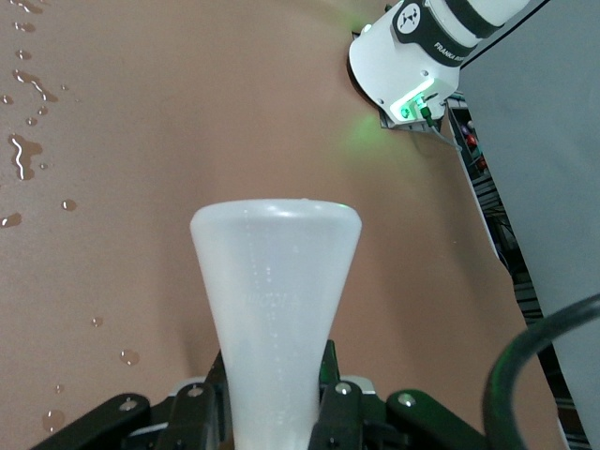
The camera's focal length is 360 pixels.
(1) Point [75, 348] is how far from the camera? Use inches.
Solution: 11
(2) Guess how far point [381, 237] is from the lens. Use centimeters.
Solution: 50
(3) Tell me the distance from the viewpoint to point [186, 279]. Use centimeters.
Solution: 34
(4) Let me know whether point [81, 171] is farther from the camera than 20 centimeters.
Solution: yes
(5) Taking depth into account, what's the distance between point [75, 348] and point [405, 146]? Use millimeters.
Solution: 529
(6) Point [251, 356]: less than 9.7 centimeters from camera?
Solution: no
